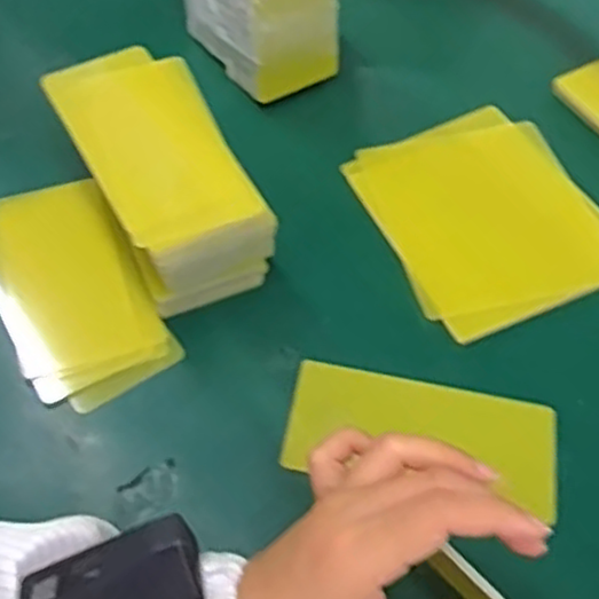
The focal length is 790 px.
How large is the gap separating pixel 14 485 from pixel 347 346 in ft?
0.65

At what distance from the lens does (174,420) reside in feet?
1.44

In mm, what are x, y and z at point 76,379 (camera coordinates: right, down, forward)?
(-127, 45, 449)

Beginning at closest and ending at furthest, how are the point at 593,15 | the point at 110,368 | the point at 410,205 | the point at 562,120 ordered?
the point at 110,368 → the point at 410,205 → the point at 562,120 → the point at 593,15

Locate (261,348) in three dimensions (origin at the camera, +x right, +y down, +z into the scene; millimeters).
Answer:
(-22, 29, 467)

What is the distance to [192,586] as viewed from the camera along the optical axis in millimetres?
300

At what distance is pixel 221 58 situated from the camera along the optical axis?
58.7 cm

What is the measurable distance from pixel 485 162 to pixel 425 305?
0.430 feet

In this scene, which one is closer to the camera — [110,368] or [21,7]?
[110,368]

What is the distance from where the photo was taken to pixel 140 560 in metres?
0.30

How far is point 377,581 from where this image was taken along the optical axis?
1.001ft

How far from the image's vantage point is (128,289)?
0.48 metres

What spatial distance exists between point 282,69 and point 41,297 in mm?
233

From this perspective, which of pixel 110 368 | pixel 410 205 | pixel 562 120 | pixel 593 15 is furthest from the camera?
pixel 593 15

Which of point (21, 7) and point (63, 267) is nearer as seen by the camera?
point (63, 267)

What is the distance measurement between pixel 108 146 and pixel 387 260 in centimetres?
18.7

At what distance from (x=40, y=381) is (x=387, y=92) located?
32.7 centimetres

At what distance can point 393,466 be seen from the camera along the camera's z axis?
336mm

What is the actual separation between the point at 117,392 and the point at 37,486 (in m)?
0.07

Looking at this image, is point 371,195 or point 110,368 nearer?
point 110,368

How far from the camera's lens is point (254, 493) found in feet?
1.40

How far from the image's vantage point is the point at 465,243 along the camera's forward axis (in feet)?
1.68

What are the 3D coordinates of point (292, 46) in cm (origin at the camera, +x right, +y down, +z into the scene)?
(-0.5, -17.9, 54.9)
